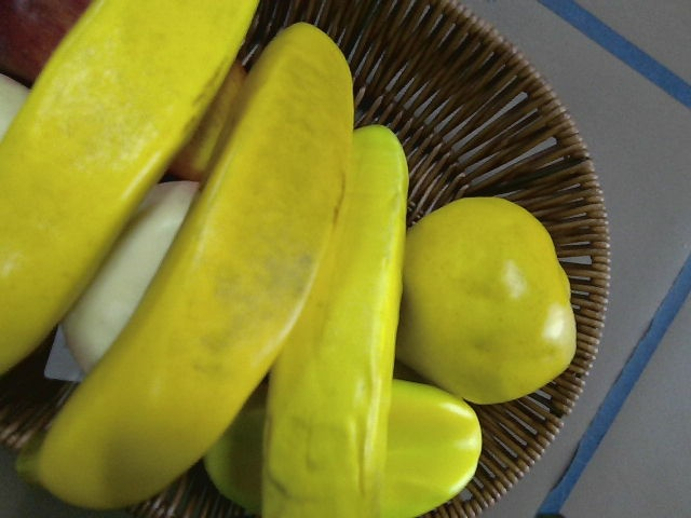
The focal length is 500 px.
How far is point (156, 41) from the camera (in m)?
0.13
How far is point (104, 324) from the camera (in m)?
0.14
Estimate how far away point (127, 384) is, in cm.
11.9
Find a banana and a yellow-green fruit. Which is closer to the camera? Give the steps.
Banana: pixel (119, 97), depth ≈ 12.4 cm
Yellow-green fruit: pixel (488, 328), depth ≈ 16.0 cm
Compare the depths: 12.4 < 16.0
Answer: banana
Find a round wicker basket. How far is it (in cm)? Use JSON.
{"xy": [483, 128], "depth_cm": 21.9}
